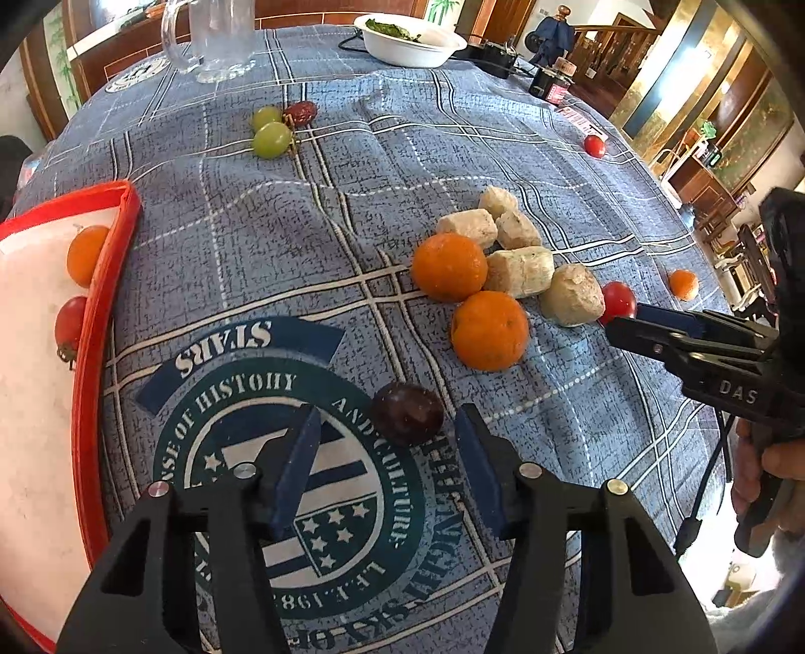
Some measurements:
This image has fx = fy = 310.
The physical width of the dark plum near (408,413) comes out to 2.9 centimeters.
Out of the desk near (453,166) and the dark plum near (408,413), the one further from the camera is the desk.
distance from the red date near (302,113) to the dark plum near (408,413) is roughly 22.6 centimeters
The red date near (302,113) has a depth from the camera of 19.1 centimeters.
